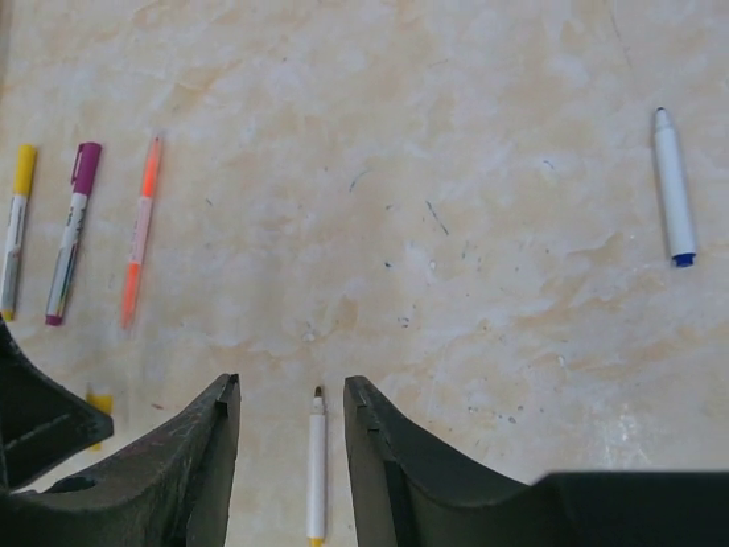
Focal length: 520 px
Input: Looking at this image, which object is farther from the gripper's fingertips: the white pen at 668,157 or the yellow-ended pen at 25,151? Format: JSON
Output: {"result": "yellow-ended pen"}
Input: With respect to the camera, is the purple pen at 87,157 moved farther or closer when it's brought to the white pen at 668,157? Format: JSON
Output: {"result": "closer"}
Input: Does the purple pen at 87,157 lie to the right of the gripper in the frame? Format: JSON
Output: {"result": false}
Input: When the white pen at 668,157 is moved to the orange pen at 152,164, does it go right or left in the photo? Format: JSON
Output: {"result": "left"}
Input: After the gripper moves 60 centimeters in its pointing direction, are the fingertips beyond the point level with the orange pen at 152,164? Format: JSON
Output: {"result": true}
